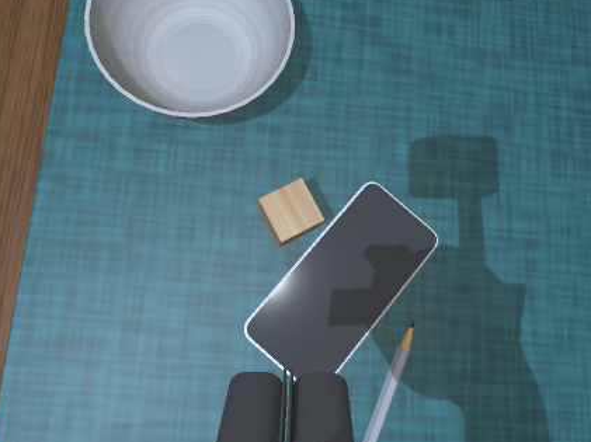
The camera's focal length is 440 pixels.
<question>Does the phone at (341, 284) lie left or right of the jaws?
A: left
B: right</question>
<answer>B</answer>
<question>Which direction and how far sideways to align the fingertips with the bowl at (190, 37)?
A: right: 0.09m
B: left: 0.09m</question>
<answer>B</answer>
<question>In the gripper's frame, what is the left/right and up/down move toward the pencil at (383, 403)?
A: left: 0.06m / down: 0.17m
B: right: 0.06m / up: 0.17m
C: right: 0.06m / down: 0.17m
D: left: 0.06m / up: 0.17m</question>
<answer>C</answer>
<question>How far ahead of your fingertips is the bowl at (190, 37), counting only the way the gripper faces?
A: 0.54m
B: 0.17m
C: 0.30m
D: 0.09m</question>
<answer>C</answer>
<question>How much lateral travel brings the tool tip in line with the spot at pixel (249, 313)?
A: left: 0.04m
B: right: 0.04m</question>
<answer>A</answer>
